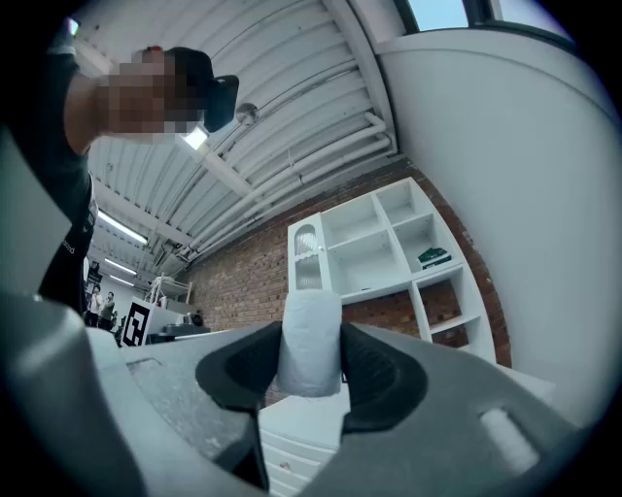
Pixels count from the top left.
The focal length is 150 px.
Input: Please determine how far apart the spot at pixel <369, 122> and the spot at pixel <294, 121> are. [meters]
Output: 0.89 m
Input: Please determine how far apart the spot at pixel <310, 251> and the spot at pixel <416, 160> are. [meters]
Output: 1.48 m
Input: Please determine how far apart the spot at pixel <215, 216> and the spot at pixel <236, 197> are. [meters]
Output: 0.70 m
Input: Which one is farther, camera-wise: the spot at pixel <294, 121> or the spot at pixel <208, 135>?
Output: the spot at pixel <294, 121>
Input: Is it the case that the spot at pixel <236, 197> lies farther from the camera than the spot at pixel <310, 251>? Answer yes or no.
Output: yes
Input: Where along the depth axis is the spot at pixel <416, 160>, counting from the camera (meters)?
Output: 1.23 m
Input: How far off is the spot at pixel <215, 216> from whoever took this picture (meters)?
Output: 2.43 m
